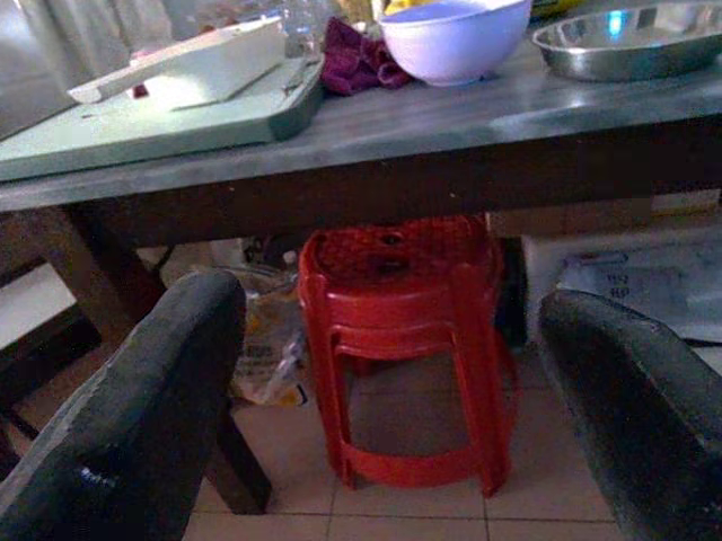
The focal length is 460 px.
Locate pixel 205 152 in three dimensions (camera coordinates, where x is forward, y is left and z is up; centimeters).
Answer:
(40.4, 14.3, 10.4)

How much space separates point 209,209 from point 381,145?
20.0cm

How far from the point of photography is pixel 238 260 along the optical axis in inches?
40.53

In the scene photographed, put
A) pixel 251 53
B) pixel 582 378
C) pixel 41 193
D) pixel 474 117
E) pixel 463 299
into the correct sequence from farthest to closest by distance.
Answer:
1. pixel 463 299
2. pixel 251 53
3. pixel 41 193
4. pixel 474 117
5. pixel 582 378

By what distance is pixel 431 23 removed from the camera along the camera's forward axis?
382mm

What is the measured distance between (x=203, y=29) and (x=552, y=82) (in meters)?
0.690

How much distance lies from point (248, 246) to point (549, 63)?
2.600ft

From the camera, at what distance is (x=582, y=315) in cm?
8.7

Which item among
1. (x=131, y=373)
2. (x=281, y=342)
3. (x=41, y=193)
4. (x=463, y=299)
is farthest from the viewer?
(x=281, y=342)

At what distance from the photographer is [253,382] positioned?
1.031 meters

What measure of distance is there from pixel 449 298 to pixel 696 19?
38.0 centimetres

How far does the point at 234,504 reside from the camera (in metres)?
0.851

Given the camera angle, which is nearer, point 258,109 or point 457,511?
point 258,109

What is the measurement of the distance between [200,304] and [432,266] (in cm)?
57.1

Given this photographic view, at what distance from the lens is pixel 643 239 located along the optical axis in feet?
2.885

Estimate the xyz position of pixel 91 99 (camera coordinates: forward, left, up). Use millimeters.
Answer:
(355, 216, 134)

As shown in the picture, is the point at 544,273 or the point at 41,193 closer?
the point at 41,193

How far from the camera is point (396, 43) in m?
0.417

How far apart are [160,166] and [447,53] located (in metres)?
0.270

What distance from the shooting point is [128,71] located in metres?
0.398

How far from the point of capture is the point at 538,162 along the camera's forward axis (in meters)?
0.388

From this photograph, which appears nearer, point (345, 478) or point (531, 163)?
point (531, 163)

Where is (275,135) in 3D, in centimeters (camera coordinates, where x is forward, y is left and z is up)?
(38.8, 7.8, 11.5)
